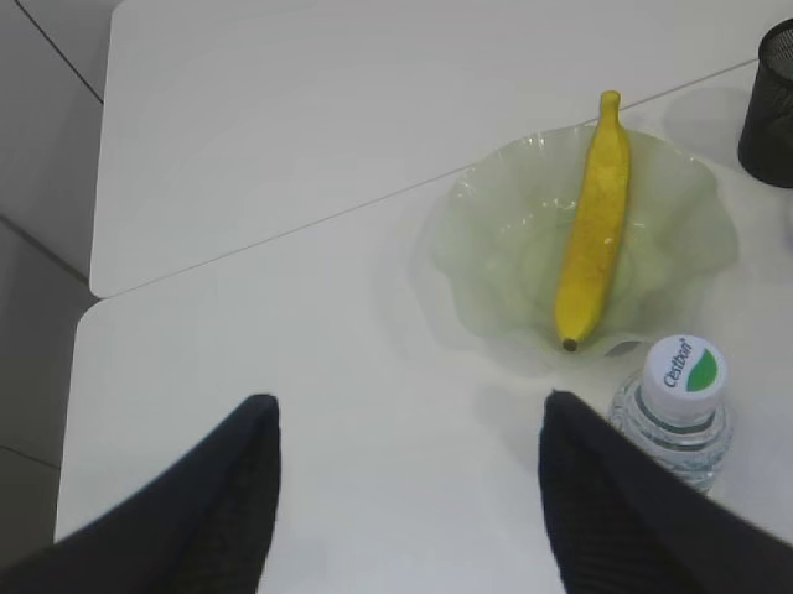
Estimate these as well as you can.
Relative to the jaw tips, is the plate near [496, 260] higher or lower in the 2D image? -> Higher
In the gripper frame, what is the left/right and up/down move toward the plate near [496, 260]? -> Right by 7.9 cm and down by 10.0 cm
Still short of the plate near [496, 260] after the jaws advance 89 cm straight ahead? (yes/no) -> No
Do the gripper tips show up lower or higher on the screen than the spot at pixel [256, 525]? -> Higher
